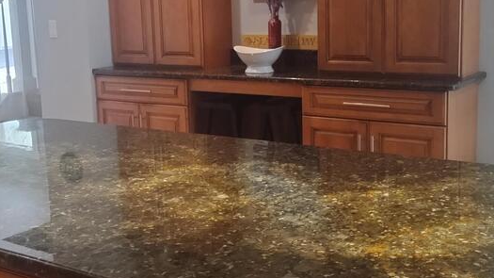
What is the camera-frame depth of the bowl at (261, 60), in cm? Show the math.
Edges: (233, 48), (282, 50)
Actual span parallel to the image plane ≈ 27.8 cm
Span in the image = √((282 − 233)² + (50 − 48)²) = 49 px
Focal length ≈ 700 px
Depth = focal length × actual span ÷ span in the image = 700 × 27.8 ÷ 49 = 397.1 cm
